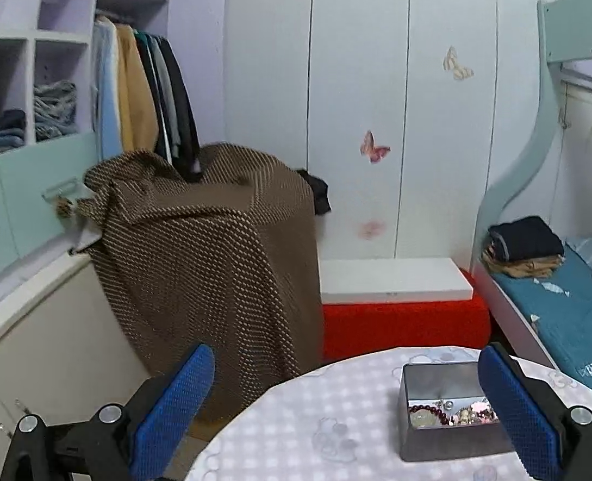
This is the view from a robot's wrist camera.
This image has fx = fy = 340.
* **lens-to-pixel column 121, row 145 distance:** 85.2 cm
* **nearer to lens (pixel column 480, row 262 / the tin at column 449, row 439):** The tin at column 449, row 439
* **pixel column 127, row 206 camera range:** 73.7 cm
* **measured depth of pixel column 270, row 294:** 70.8 cm
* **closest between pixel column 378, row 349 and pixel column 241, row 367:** Pixel column 241, row 367
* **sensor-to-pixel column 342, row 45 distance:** 116.0 cm
